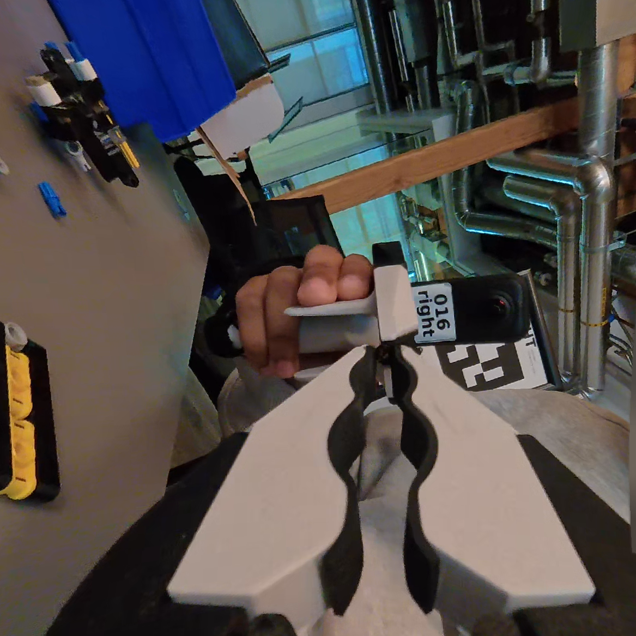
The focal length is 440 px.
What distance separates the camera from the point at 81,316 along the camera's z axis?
0.21 metres

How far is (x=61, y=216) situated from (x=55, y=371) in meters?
0.10

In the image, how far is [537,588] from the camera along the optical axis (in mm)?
54

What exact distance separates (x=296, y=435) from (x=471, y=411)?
40 millimetres

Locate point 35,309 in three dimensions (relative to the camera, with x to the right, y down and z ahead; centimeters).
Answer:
(-10.0, 0.1, 18.5)

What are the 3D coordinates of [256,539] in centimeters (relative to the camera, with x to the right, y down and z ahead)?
(-0.9, 3.7, 6.9)

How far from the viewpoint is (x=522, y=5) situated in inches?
136.96

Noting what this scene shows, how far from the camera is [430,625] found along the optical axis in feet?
0.66

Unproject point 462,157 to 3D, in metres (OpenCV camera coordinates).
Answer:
(0.972, -0.990, 2.926)

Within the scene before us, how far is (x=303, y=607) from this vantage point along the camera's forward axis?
0.06 meters

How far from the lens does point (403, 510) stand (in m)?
0.29

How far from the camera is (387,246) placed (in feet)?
0.79

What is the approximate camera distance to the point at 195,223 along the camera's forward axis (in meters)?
0.61

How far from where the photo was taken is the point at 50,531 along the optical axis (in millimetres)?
134
